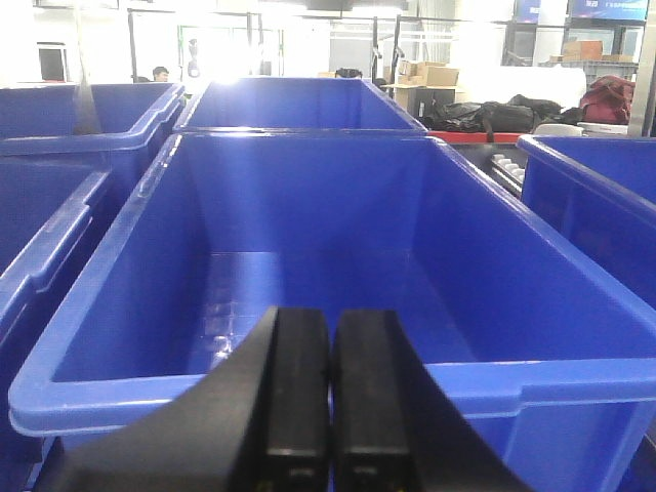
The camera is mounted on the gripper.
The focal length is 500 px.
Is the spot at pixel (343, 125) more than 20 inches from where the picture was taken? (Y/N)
Y.

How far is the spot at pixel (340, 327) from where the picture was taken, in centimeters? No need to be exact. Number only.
11

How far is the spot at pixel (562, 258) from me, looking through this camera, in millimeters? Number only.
386

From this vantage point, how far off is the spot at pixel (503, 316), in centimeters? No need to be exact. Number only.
47

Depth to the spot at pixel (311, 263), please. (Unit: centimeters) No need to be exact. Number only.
69

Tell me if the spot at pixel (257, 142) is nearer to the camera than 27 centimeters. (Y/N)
N.

